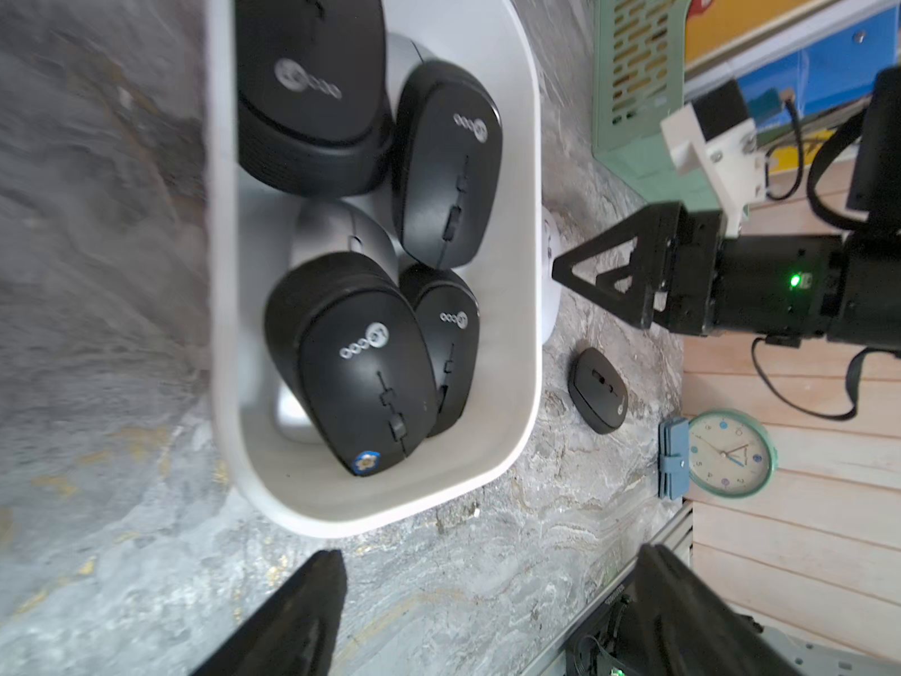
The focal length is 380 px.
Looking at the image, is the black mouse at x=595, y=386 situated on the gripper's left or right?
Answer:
right
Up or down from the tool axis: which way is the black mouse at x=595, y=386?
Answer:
down
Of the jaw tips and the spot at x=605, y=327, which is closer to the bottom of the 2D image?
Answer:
the jaw tips
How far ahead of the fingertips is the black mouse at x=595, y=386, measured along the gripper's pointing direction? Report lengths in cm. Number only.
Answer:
24.2
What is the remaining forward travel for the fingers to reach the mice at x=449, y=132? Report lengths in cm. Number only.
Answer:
14.3
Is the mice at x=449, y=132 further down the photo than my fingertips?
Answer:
no
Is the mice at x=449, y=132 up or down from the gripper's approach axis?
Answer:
up
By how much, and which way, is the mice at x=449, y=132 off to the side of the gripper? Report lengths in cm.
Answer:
left by 2.0
